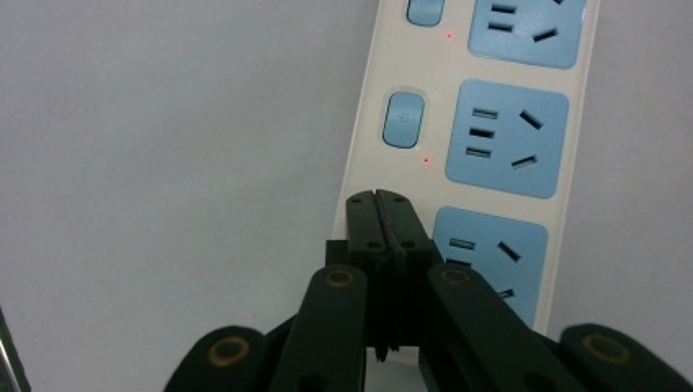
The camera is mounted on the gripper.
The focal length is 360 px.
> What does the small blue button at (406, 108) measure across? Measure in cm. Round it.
1 cm.
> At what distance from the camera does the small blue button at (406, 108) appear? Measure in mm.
116 mm.
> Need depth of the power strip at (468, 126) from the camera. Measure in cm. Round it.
11 cm.
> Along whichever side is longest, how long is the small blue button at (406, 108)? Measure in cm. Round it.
2 cm.
